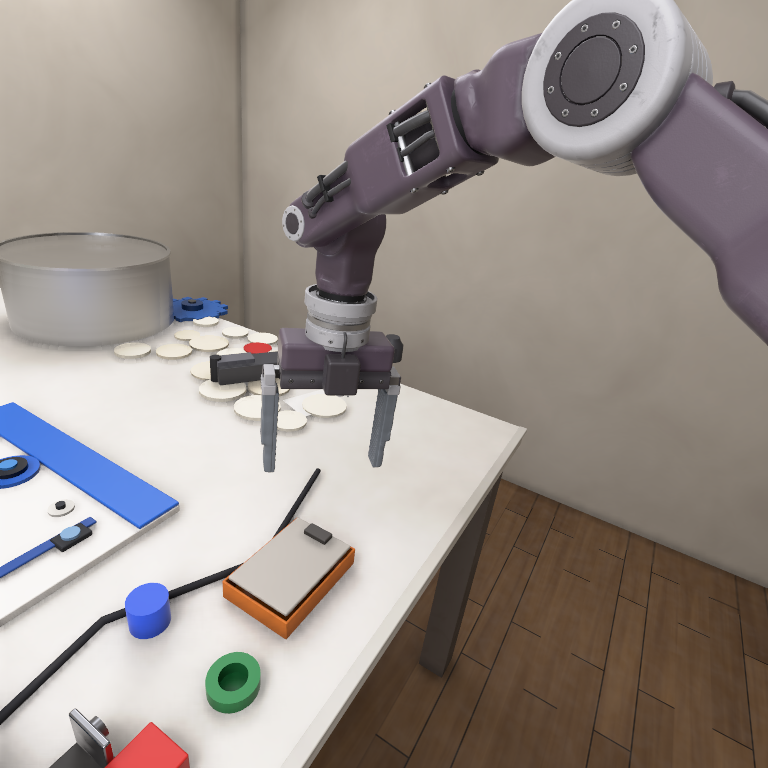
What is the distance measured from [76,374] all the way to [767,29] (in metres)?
1.887

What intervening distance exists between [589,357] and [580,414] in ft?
0.751

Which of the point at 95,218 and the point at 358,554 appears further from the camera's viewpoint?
the point at 95,218

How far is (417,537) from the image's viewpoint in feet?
2.393

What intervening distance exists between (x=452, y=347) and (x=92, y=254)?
131.3 centimetres

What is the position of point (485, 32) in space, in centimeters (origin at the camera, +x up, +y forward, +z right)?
(114.2, 159.9, 33.0)

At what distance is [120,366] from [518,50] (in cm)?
108.1

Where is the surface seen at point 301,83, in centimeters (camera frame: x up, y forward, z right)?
(121.4, 198.8, -33.3)

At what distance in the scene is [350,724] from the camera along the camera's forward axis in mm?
1181

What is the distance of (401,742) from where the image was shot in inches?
45.63

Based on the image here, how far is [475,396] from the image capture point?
206.7cm

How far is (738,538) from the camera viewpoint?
1.729 metres

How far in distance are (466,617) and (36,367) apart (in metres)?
1.312

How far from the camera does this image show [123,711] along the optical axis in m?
0.476

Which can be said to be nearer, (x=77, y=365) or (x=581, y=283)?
(x=77, y=365)

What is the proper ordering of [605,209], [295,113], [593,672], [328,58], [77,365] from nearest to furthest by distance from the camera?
[77,365]
[593,672]
[605,209]
[328,58]
[295,113]

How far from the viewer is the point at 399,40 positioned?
1742mm

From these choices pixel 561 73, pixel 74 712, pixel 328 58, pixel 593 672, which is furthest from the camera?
pixel 328 58

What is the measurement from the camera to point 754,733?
1.273m

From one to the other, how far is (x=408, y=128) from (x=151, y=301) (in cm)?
110.4

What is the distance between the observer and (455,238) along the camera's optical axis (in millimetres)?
1881

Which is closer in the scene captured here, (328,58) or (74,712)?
(74,712)

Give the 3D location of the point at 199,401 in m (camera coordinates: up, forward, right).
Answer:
(-0.036, 1.003, -0.376)
